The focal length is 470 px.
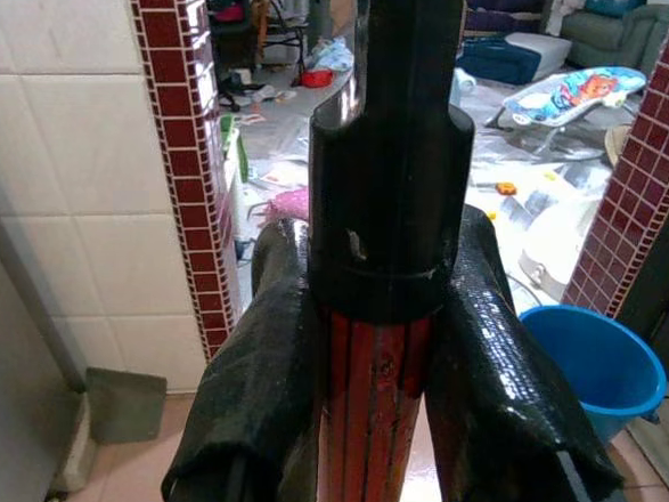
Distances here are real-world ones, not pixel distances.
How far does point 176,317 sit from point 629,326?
101.6 centimetres

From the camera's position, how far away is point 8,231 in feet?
2.64

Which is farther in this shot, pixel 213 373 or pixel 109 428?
pixel 109 428

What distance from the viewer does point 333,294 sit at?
7.1cm

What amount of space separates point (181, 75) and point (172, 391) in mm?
729

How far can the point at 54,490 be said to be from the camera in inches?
34.58

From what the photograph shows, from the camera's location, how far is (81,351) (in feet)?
3.25

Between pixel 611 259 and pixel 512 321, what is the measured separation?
1156 mm

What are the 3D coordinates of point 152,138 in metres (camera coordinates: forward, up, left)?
(0.715, 0.173, 0.281)

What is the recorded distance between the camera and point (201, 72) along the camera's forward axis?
2.280ft

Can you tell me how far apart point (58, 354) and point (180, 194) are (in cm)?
42.4

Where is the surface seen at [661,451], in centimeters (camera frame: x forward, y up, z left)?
(98.1, -42.0, -68.7)

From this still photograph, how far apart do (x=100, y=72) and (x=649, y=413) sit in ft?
3.35

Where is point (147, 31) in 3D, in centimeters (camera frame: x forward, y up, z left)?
(61.8, 29.4, 25.1)

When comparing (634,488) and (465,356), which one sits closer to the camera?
(465,356)

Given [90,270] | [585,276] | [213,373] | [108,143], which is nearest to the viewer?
[213,373]

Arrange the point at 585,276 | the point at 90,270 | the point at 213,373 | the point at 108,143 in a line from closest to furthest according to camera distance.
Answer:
the point at 213,373
the point at 108,143
the point at 90,270
the point at 585,276

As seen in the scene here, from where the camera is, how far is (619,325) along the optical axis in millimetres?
937

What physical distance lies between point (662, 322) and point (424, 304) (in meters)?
1.24

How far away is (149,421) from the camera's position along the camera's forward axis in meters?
1.01

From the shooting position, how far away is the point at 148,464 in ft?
3.11

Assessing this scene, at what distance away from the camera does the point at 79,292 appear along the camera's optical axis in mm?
898

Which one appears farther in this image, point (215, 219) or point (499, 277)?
point (215, 219)
